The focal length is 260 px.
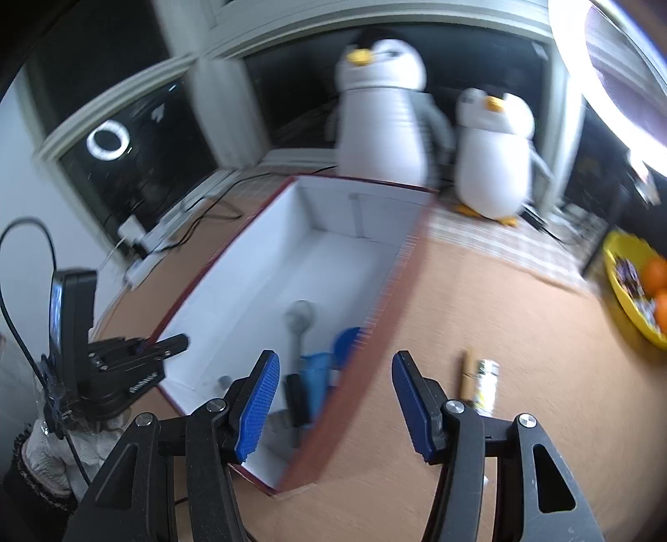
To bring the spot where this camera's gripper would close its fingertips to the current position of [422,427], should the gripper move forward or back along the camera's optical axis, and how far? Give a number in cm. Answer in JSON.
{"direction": "back", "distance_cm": 6.2}

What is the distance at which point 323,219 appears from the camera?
377 millimetres

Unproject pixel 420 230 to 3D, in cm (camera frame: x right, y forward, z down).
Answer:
(8.1, 22.9, -5.6)

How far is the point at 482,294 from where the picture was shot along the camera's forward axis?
278 millimetres

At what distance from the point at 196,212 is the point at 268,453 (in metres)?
0.55

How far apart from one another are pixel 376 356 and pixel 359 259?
16.0cm

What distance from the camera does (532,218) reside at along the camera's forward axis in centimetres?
32.6

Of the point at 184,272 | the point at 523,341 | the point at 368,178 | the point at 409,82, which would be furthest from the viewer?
the point at 184,272

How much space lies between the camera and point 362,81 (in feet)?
0.90

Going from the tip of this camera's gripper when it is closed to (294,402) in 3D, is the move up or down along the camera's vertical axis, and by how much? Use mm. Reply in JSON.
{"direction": "down", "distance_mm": 73}

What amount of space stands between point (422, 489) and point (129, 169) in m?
0.74

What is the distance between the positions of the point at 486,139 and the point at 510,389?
313 millimetres

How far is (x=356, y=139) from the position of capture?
1.139 ft

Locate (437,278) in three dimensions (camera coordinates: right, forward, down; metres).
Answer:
(0.128, 0.305, -0.013)

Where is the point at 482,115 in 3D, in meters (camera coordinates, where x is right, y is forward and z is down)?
(0.197, 0.242, -0.231)

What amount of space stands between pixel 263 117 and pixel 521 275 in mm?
674

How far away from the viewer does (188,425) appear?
0.06 m

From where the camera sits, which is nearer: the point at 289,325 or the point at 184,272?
the point at 289,325

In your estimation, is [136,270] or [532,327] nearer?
[532,327]

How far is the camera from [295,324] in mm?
303

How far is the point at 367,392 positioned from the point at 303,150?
1.859 ft

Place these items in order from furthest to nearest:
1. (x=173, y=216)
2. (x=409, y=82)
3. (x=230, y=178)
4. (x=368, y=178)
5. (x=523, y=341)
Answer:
(x=230, y=178), (x=173, y=216), (x=368, y=178), (x=409, y=82), (x=523, y=341)

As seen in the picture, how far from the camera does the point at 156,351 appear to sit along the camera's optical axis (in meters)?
0.19

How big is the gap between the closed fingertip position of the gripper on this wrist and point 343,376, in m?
0.03

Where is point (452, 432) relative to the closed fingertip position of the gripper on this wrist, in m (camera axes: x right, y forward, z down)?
(0.034, -0.066, 0.007)

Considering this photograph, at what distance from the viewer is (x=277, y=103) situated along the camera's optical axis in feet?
1.81

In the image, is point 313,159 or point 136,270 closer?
point 136,270
